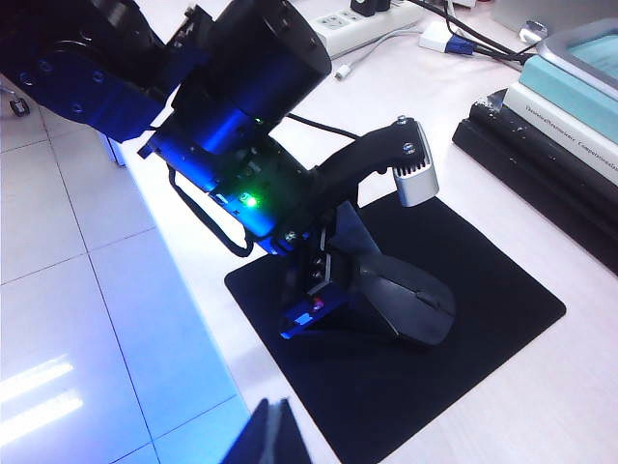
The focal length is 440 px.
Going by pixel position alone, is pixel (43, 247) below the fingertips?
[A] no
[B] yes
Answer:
A
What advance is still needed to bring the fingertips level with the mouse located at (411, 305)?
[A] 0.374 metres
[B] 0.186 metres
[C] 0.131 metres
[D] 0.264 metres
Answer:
B
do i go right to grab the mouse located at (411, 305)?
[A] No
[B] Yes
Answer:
B
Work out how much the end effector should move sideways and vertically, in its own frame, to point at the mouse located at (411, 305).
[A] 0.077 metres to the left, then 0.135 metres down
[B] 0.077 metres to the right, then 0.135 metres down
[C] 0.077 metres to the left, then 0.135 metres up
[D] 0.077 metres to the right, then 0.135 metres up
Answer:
B
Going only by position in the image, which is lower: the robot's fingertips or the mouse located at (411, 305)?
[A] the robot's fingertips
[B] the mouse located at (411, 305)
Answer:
A
